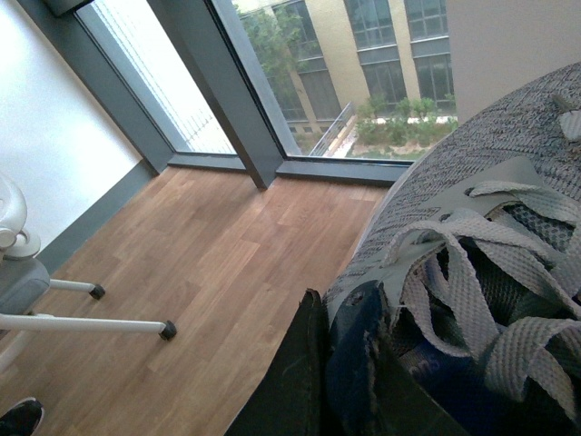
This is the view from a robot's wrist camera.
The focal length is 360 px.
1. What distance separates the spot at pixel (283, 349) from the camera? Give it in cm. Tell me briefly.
Its depth is about 7.4 centimetres.
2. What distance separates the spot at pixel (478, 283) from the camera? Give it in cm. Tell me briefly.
Its depth is about 8.5 centimetres.
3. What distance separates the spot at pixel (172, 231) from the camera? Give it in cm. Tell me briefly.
Its depth is about 155.2 centimetres.
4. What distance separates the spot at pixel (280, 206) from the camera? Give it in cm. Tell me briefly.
Its depth is about 138.5 centimetres.
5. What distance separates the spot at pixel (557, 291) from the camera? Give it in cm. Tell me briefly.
Its depth is about 8.0 centimetres.
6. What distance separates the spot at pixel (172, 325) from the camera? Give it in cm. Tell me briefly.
Its depth is about 112.0 centimetres.
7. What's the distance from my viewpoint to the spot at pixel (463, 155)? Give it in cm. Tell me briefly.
About 13.1 centimetres.
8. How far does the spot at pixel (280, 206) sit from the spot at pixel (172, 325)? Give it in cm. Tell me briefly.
Roughly 57.0 centimetres in a straight line.
